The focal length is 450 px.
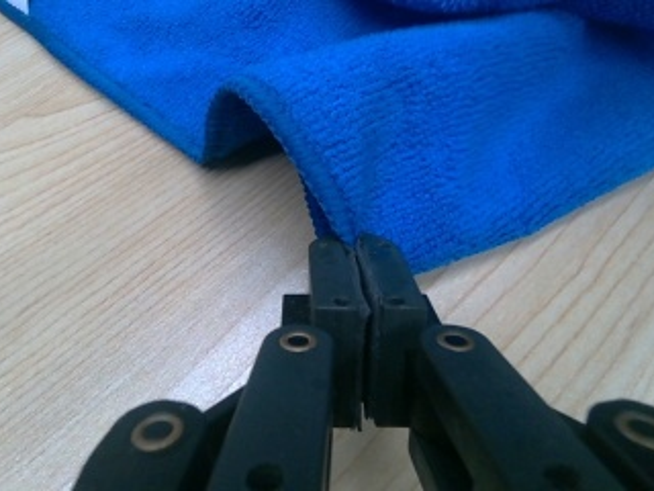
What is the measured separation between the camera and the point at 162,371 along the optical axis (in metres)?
0.11

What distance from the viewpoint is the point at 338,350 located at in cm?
7.8

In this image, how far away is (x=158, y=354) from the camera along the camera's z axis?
0.11 meters

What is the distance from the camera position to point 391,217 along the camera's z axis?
0.339 feet

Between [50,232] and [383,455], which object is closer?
[383,455]

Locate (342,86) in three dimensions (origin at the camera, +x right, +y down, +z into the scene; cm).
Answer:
(0.3, -3.3, 9.3)

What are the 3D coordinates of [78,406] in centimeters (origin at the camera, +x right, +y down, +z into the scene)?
(-6.3, 4.1, 10.8)

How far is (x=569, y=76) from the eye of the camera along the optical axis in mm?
136

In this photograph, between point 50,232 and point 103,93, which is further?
point 103,93

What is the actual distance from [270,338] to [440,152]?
0.210ft

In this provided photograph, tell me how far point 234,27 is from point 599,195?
130mm

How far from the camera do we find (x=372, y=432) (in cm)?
10.7

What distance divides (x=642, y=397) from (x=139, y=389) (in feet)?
0.41

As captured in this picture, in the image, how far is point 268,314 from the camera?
0.12m

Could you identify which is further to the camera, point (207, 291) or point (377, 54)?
point (207, 291)

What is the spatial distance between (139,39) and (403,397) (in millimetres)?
149

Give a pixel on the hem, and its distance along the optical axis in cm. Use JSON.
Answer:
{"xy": [334, 217], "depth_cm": 9.7}

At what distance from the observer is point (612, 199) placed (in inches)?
5.13
